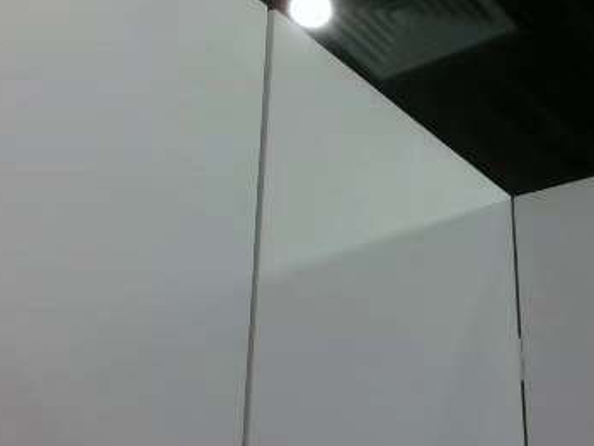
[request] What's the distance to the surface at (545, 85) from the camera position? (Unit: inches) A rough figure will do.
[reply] It's roughly 163in from the lens.
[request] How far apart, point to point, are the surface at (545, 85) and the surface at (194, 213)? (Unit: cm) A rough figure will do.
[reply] That's roughly 366cm.
